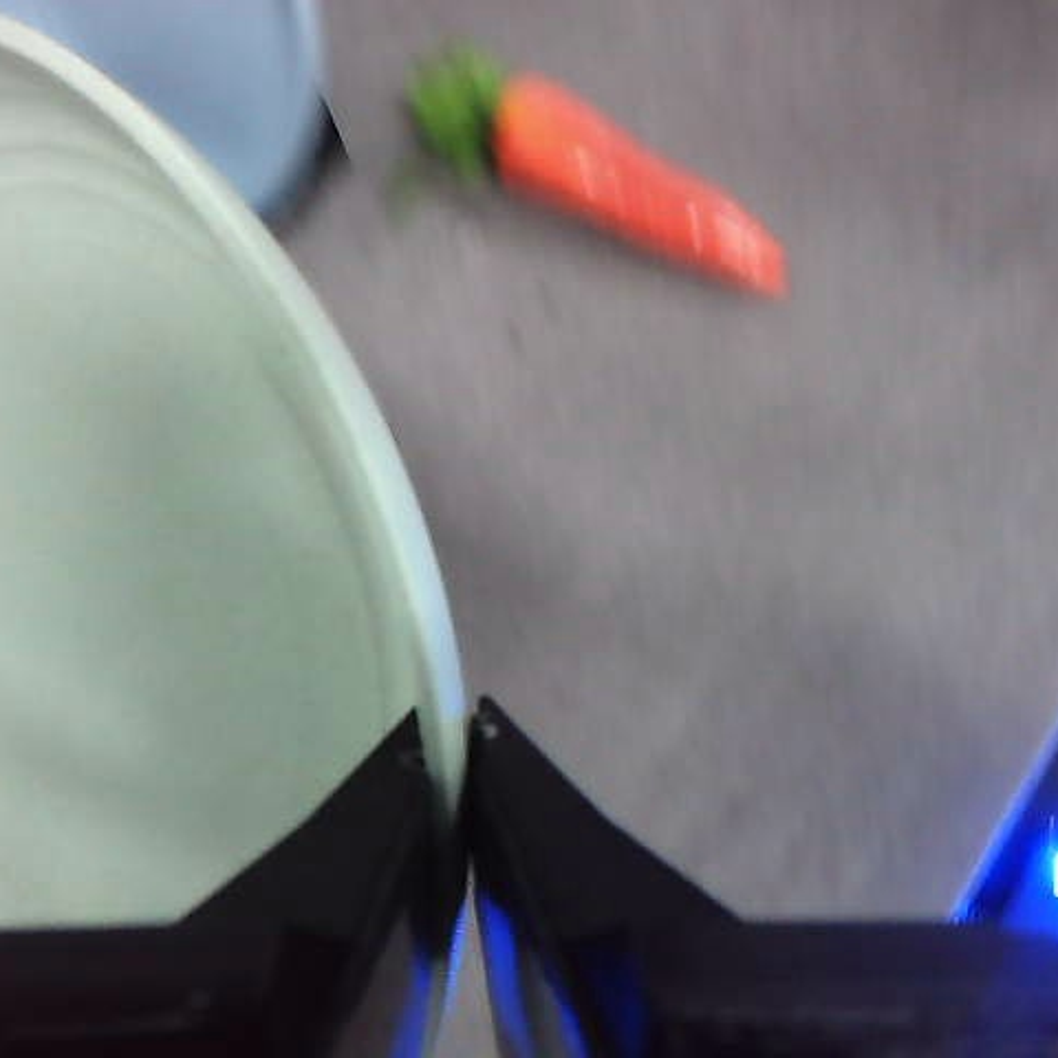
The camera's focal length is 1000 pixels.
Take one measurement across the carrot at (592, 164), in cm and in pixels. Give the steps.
Real size ≈ 18.6 cm
Edge pixels: (409, 89), (773, 239)
Apparent size = sqrt((773 - 409)^2 + (239 - 89)^2) = 394 px
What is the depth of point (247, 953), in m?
0.06
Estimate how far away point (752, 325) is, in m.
0.42
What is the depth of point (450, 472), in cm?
42.6
